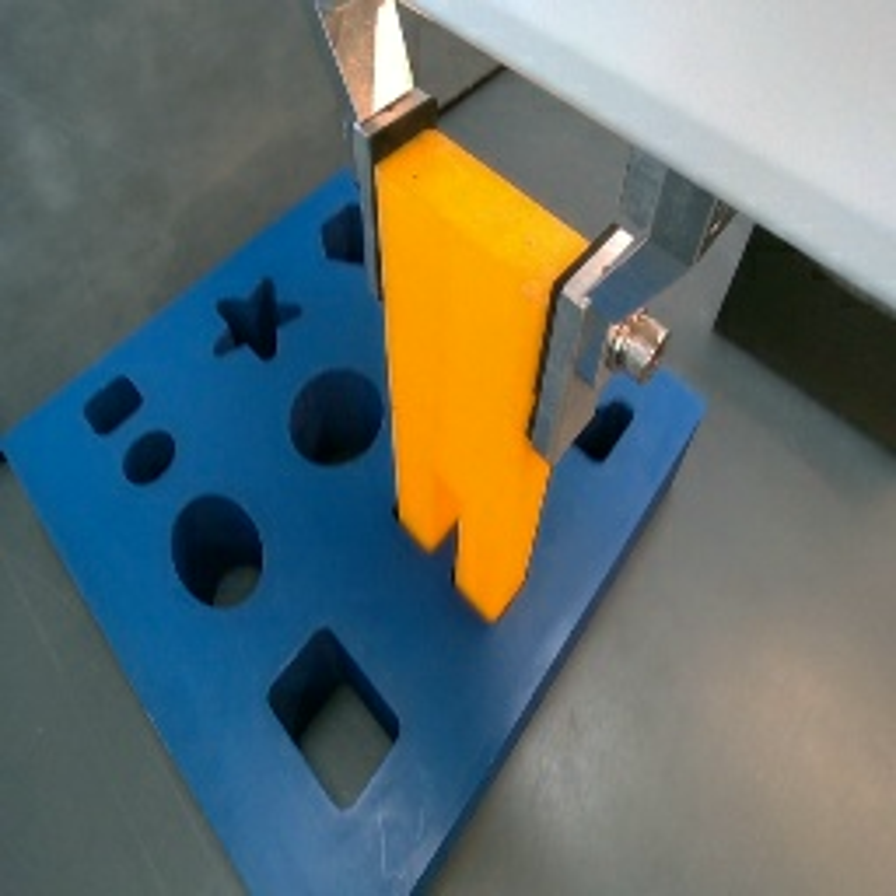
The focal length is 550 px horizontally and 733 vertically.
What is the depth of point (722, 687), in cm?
23.9
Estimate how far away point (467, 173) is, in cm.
13.1
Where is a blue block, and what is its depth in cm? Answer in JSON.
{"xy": [187, 456], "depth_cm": 23.8}
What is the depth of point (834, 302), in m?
0.28
